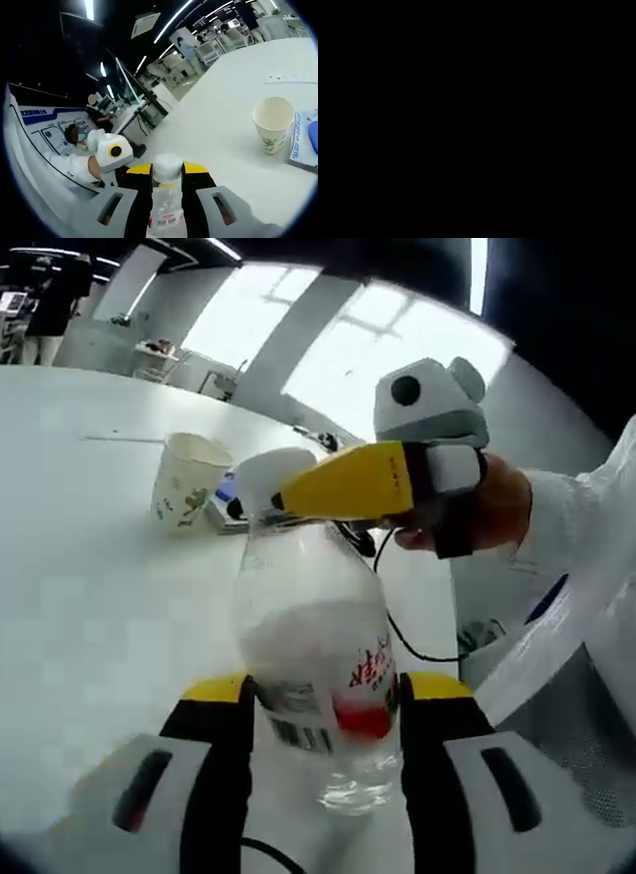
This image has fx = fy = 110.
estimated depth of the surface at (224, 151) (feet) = 0.6
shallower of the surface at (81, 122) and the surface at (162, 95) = surface at (162, 95)
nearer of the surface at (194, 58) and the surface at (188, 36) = surface at (194, 58)
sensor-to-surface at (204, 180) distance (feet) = 0.2
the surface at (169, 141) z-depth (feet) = 1.2
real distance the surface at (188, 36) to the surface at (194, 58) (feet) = 6.7
